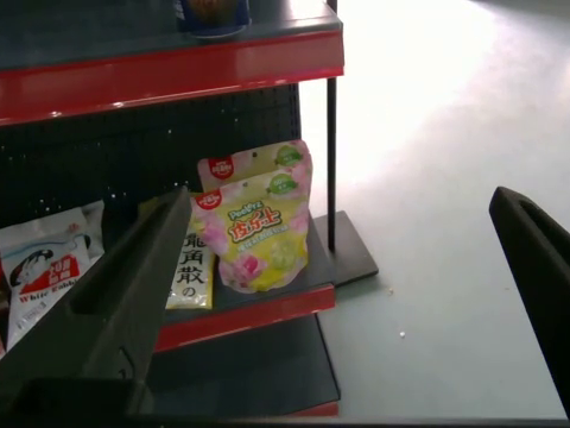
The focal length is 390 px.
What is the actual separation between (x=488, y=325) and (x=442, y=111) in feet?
3.787

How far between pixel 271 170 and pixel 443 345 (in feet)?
2.959

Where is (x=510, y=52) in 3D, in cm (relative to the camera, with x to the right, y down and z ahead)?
(135.8, -97.1, 228.0)

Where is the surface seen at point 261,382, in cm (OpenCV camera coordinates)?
(-5.7, 42.8, 100.3)

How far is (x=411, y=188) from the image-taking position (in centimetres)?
161.0

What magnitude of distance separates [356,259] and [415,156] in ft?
2.198

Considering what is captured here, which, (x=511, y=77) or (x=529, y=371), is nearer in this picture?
(x=529, y=371)

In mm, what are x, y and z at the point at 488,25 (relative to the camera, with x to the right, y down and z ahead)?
(1347, -1245, 2506)

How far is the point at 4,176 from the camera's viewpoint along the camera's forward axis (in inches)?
29.69

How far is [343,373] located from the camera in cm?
114.0

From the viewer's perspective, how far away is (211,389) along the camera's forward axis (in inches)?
39.41

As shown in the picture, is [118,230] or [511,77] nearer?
[118,230]

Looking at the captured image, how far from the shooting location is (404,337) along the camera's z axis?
1.198 m

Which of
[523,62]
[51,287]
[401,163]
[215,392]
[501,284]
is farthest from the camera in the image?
[523,62]

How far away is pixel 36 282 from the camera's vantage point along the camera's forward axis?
653 millimetres

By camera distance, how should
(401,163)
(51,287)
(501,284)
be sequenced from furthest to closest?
1. (401,163)
2. (501,284)
3. (51,287)

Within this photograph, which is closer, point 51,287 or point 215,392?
point 51,287

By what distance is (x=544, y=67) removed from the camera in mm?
2174

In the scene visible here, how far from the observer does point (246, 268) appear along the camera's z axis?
2.031ft

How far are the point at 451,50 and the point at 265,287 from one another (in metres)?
2.258

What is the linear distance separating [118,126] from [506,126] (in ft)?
5.923

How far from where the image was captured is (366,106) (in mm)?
1995

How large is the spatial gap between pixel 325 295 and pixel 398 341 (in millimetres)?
634
